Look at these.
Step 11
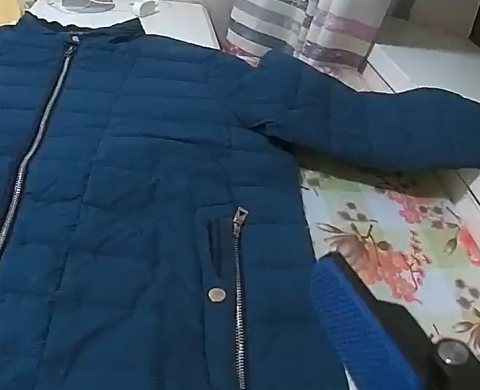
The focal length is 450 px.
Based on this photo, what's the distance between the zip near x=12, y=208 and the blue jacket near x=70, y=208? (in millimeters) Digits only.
50
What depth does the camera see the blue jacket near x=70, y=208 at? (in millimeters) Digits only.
358
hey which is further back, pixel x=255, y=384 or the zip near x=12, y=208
zip near x=12, y=208
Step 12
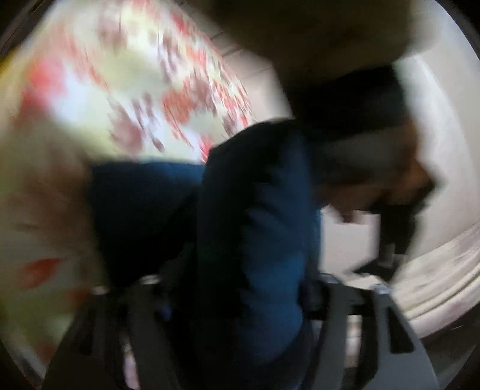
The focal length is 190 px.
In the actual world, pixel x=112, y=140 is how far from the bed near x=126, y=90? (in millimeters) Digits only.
61
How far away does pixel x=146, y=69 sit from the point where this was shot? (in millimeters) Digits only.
158
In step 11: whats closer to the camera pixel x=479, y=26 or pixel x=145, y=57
pixel x=145, y=57
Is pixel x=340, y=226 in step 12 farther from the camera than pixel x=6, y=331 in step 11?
Yes
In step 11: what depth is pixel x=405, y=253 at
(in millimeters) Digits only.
451
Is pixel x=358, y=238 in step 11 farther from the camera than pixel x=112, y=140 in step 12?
Yes
